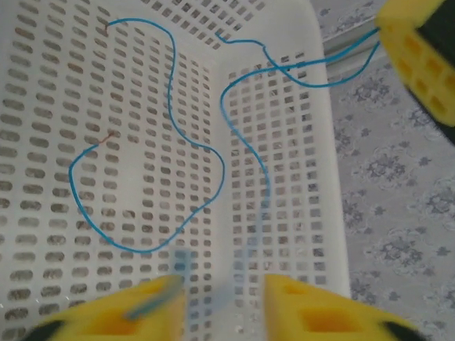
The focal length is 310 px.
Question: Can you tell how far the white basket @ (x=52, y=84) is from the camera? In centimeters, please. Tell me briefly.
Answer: In camera coordinates, the white basket @ (x=52, y=84) has a depth of 19.4 cm.

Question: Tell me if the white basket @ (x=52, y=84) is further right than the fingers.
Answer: no

